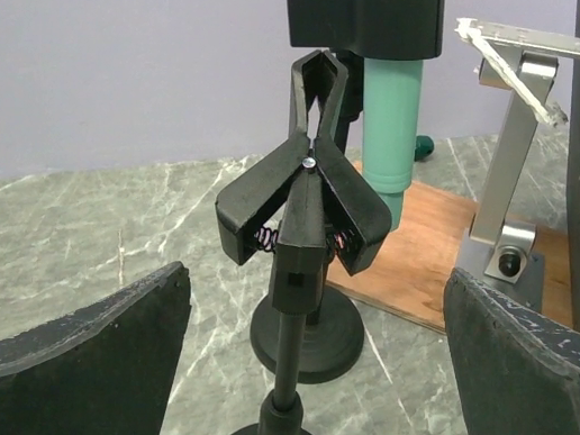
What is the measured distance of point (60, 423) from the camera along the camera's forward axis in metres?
0.083

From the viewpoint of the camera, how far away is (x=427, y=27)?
23.7cm

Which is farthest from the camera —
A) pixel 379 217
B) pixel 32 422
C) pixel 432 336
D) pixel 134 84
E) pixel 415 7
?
pixel 134 84

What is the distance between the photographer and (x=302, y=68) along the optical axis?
16.5 centimetres

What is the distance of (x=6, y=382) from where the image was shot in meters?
0.071

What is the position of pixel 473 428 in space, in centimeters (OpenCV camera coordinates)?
(4.5, 5.1, 11.4)

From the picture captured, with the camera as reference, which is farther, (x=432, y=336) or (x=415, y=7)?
(x=432, y=336)

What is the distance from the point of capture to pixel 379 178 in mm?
292

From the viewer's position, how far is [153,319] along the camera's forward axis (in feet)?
0.402

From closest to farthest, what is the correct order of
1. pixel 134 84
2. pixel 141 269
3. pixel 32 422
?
pixel 32 422 → pixel 141 269 → pixel 134 84

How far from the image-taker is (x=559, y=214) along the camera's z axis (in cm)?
64.5

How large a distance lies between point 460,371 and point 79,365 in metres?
0.092

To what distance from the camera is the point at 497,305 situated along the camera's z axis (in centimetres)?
10.4

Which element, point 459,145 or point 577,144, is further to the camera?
point 459,145

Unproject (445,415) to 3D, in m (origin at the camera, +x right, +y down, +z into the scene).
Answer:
(0.139, 0.176, 0.419)

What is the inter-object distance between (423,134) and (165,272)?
2.214ft

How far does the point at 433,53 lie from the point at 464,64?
0.502 m

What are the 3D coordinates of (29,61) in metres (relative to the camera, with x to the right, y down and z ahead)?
(-0.278, -0.168, 0.547)

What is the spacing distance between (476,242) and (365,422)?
0.850 ft

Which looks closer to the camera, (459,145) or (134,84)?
(134,84)

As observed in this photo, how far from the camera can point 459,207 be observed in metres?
0.619

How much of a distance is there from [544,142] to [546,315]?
0.407 m

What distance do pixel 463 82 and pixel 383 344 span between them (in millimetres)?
440
